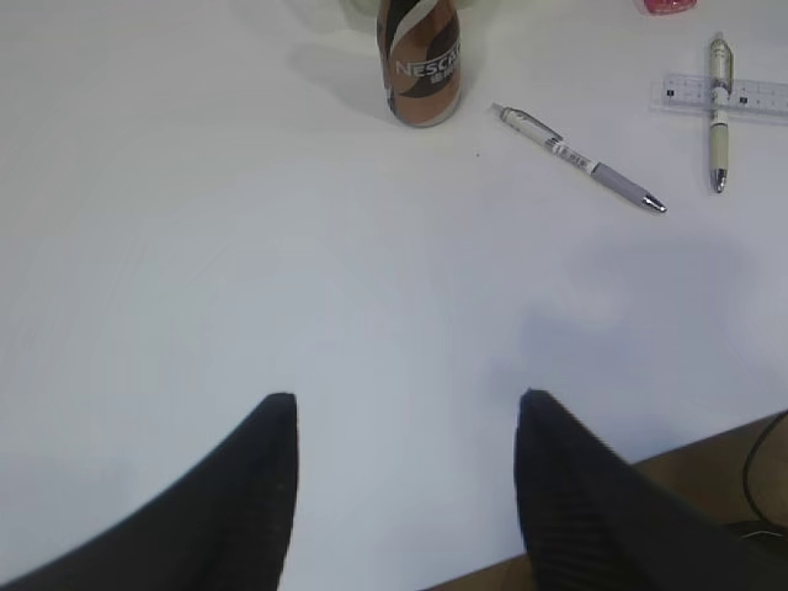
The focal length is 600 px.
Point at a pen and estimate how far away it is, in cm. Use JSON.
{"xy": [579, 159], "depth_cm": 42.9}
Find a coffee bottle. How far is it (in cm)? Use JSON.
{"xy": [419, 63], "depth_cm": 40.5}
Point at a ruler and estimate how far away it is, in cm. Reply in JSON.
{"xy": [759, 99], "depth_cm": 43.9}
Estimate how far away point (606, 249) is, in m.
0.403
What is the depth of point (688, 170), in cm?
42.2
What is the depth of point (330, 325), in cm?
40.0
